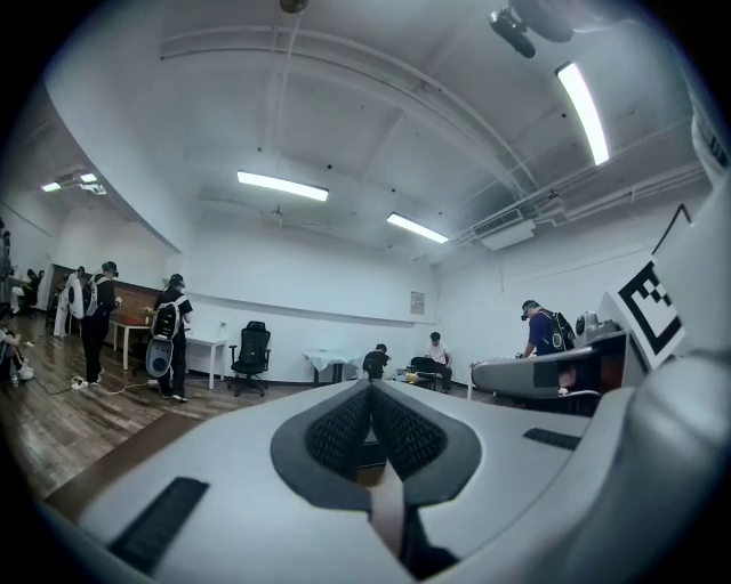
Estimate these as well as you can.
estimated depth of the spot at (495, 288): 340.9 cm
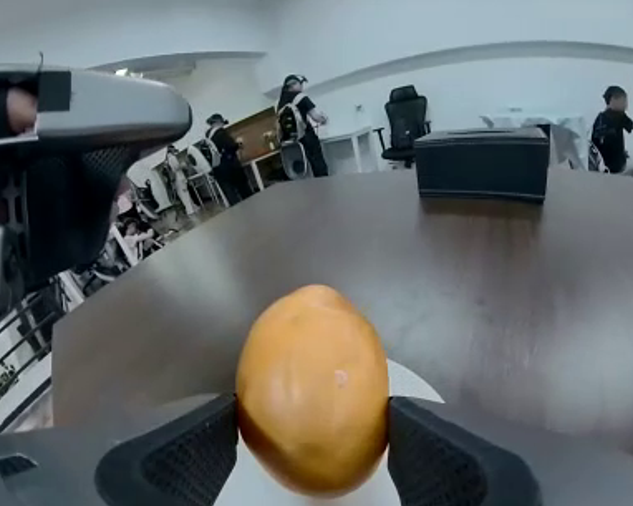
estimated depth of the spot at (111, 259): 304.1 cm
